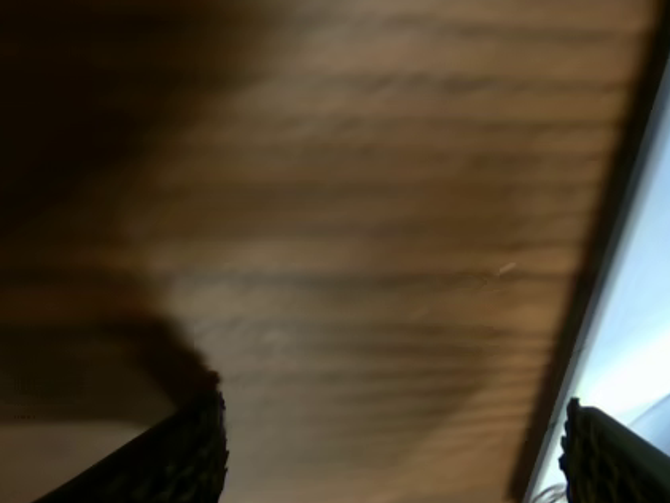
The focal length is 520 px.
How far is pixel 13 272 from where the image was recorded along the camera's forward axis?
0.079 m

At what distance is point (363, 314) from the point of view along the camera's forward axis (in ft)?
0.321

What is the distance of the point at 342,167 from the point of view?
0.270 feet

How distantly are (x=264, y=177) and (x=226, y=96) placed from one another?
1.3 centimetres

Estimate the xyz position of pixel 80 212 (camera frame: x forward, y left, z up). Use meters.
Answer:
(0.077, 0.035, 0.006)

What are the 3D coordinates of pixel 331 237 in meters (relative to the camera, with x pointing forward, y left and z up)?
(0.088, 0.000, 0.002)

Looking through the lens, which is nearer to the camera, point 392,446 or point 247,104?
point 247,104

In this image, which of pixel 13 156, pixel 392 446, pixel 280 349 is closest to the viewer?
pixel 13 156

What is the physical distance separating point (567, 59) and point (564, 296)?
0.051 meters

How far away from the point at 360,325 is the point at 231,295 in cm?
2.5

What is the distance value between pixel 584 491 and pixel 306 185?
0.069 meters

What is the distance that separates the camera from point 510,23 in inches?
3.01

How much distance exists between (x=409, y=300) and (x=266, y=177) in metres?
0.037

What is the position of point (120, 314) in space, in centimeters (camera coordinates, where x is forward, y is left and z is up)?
(8.6, 3.4, -1.0)

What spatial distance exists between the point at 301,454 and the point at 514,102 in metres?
0.083

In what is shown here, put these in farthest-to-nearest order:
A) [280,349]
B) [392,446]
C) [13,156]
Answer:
[392,446] → [280,349] → [13,156]

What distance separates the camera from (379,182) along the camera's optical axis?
8.5 cm

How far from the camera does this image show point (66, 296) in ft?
0.272

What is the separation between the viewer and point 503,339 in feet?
0.362

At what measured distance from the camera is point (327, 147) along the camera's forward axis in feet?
0.263

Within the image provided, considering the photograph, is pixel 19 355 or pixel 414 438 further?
pixel 414 438

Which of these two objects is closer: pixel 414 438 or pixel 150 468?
pixel 150 468

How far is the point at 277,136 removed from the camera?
7.8cm
